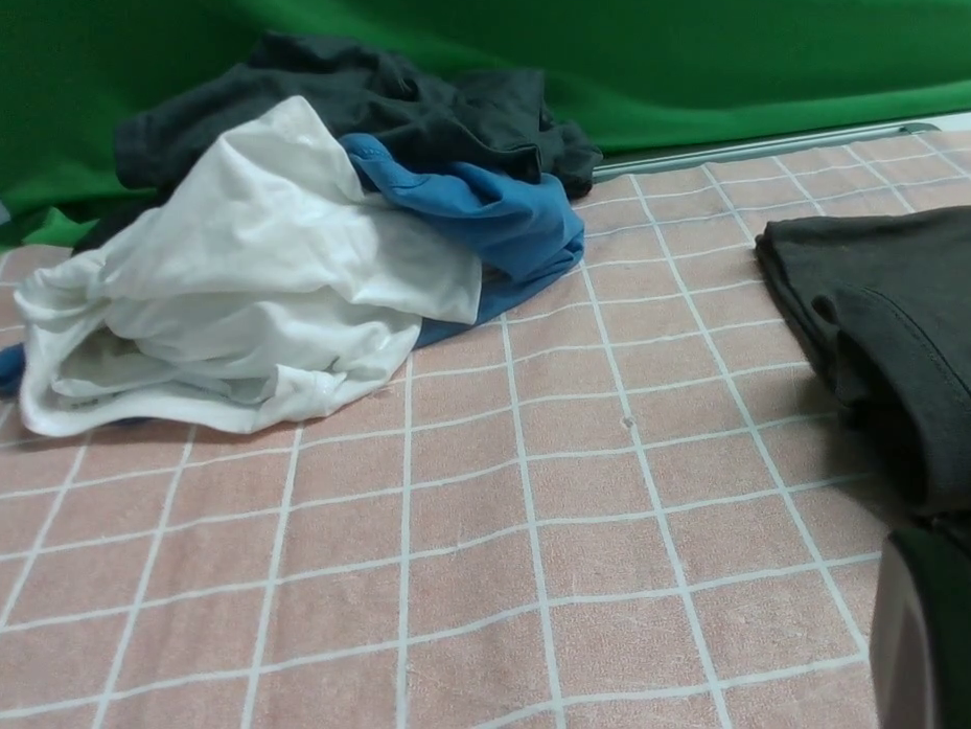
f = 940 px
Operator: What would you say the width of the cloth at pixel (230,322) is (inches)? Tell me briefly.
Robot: Looks like 4.5 inches.
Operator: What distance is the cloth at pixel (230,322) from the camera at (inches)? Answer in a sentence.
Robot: It's 16.5 inches away.
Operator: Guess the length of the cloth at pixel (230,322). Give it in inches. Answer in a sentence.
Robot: I'd guess 7.1 inches.
